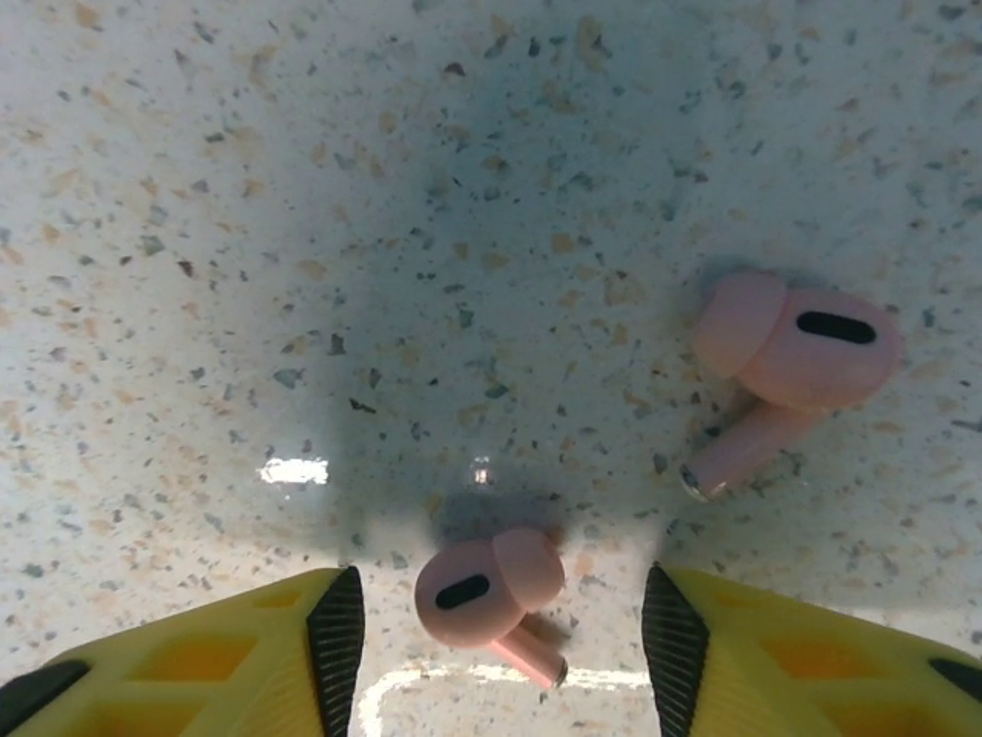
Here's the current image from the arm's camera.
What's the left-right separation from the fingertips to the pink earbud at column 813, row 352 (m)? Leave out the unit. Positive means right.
0.034

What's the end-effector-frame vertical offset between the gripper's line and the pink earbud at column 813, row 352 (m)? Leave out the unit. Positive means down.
-0.045

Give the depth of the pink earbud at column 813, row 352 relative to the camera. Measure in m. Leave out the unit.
0.067

